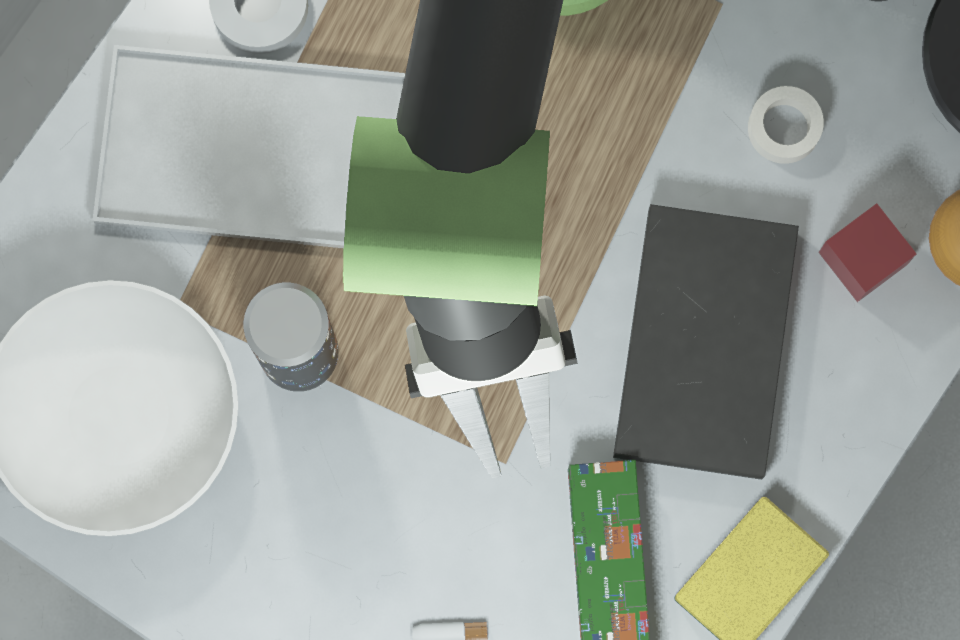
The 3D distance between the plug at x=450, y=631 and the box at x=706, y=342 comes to 25 centimetres.
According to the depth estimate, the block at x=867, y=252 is 189 centimetres from the camera.
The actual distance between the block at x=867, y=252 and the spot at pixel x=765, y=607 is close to 24 centimetres.
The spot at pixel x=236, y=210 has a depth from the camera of 193 centimetres.
